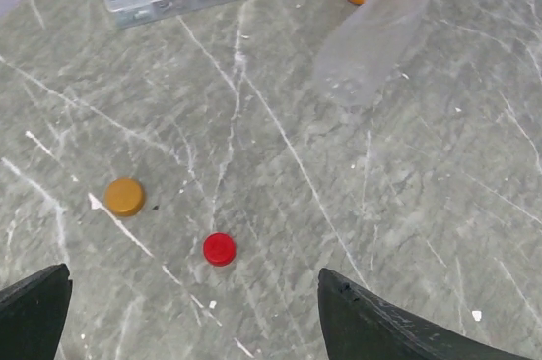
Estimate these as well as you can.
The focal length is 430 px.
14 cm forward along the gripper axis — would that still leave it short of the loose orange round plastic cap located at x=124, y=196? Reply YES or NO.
YES
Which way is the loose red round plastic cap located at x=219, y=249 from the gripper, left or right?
right
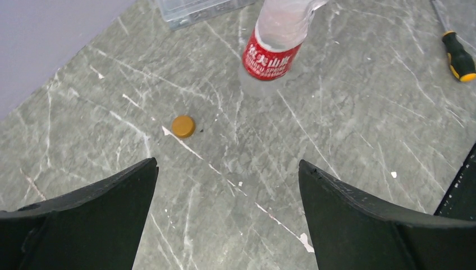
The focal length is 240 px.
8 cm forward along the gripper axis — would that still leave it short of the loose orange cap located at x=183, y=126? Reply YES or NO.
YES
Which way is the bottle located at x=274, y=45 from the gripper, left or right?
right
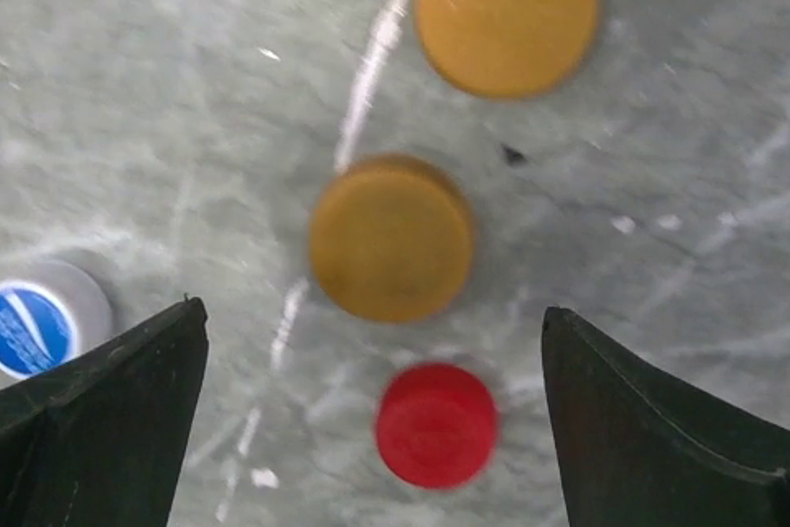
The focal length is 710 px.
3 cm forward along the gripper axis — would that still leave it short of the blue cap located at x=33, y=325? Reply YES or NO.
NO
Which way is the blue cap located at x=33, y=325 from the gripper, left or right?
left
